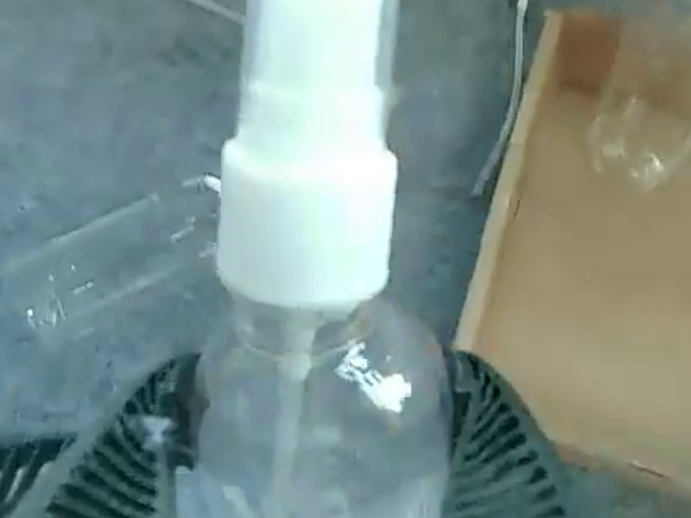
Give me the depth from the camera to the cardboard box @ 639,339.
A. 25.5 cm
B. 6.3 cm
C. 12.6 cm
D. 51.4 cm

A

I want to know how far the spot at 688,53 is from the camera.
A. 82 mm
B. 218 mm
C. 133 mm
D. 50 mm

B

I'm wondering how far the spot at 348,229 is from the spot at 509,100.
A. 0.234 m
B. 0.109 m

A

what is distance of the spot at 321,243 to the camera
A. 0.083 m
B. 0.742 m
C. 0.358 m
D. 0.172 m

A

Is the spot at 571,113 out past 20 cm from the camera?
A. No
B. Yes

B

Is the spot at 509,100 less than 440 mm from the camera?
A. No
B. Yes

B

